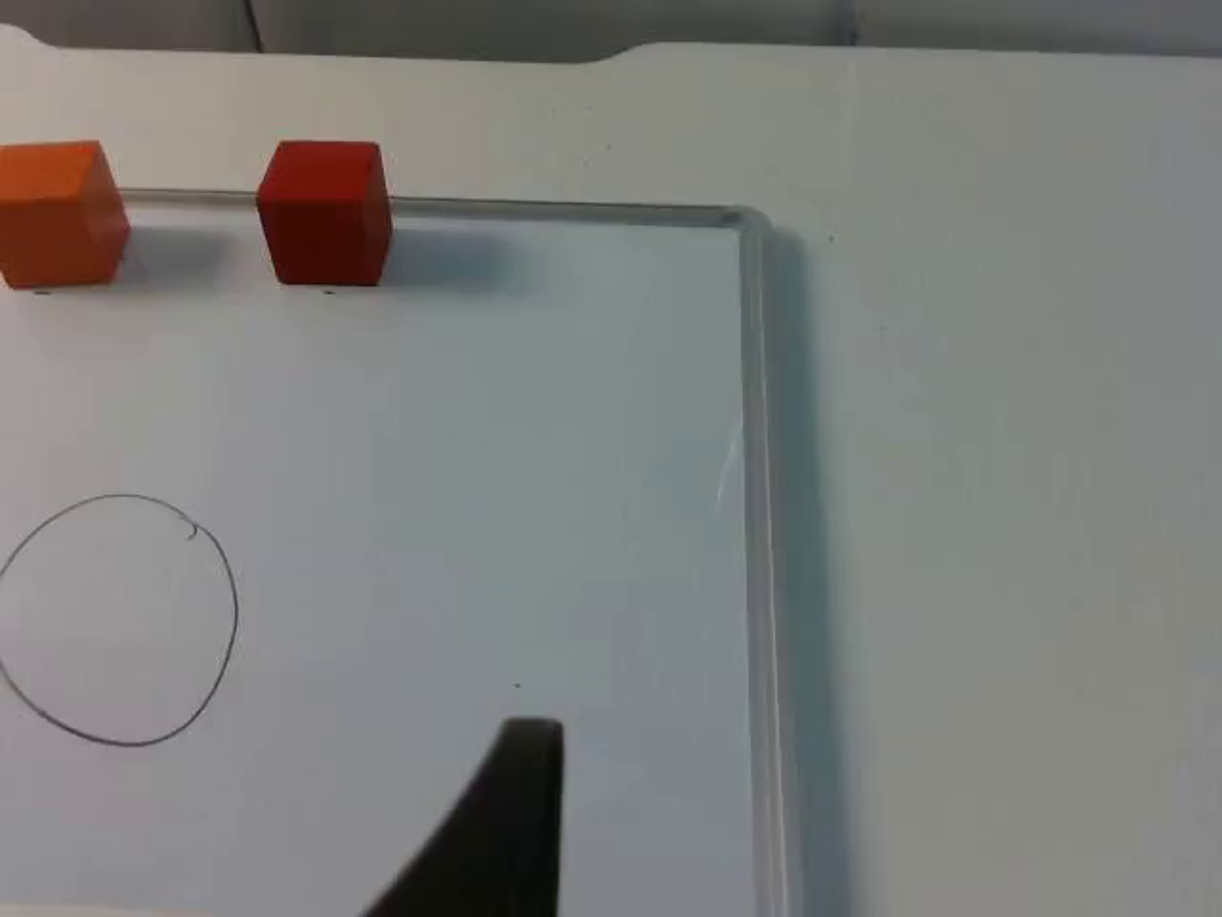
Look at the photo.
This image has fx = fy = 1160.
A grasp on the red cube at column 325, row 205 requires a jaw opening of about six centimetres.
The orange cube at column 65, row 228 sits fifty-five centimetres from the camera.
